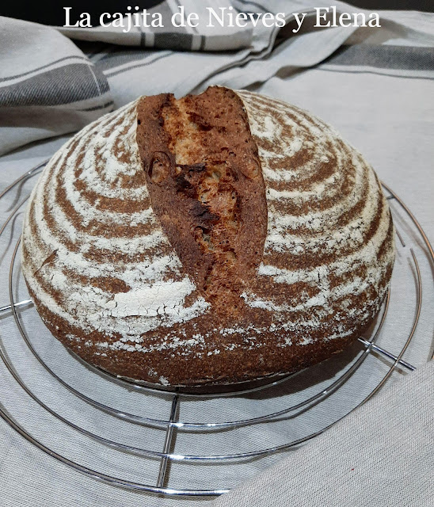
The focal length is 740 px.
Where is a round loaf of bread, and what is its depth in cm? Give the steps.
Position in the image: (208, 242)
Endpoints: (24, 245), (392, 235)
Size in the image = sqrt((392 - 24)^2 + (245 - 235)^2) = 368 px
Physical size: about 22.5 cm
Depth = focal length * physical size / size in the image = 740 * 22.5 / 368 = 45.2 cm
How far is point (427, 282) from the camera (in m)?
0.557
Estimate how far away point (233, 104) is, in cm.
49.4
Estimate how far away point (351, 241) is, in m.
0.458
